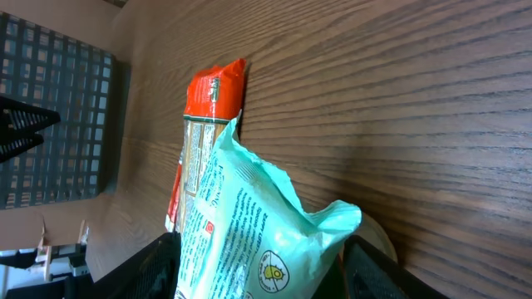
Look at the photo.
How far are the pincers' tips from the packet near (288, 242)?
around 17 millimeters
